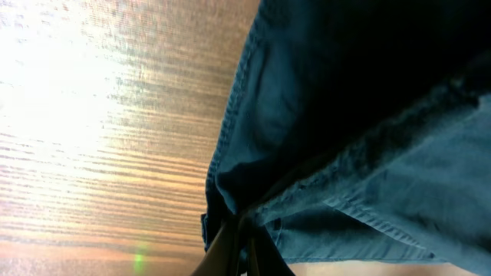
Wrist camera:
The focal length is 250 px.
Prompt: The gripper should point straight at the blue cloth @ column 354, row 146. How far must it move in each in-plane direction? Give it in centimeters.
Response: right 5.4 / up 1.5

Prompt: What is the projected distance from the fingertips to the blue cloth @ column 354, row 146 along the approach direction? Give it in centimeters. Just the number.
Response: 3.8

